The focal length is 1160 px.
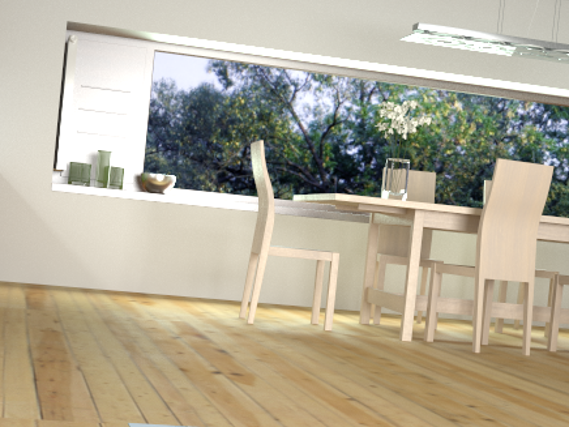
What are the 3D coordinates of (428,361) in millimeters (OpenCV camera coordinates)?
(671, 686, 5353)

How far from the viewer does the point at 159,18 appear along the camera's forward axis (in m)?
8.00

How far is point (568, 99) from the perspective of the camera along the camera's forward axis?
30.0 ft

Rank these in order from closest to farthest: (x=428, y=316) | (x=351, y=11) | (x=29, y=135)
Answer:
1. (x=428, y=316)
2. (x=29, y=135)
3. (x=351, y=11)

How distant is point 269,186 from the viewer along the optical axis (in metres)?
6.42

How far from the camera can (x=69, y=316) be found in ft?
18.9

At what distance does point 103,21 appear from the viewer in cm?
791

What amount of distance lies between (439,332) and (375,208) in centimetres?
112

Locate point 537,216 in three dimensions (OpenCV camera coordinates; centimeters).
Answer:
(135, 2, 617)

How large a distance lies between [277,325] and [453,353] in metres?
1.08

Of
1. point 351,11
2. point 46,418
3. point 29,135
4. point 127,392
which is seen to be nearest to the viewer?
point 46,418

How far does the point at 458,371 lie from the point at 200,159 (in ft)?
12.8

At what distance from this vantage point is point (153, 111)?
842 centimetres

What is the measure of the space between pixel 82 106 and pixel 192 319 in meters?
2.53

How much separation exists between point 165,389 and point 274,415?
46 centimetres

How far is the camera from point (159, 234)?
8.01 metres

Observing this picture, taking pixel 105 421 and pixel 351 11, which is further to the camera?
pixel 351 11

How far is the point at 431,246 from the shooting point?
847 cm

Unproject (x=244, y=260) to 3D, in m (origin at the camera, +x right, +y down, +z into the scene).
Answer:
(-0.28, 0.33, 8.15)

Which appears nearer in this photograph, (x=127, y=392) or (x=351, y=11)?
(x=127, y=392)

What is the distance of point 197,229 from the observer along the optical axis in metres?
8.07

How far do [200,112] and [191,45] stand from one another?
0.50 metres

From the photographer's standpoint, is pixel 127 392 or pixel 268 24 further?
pixel 268 24
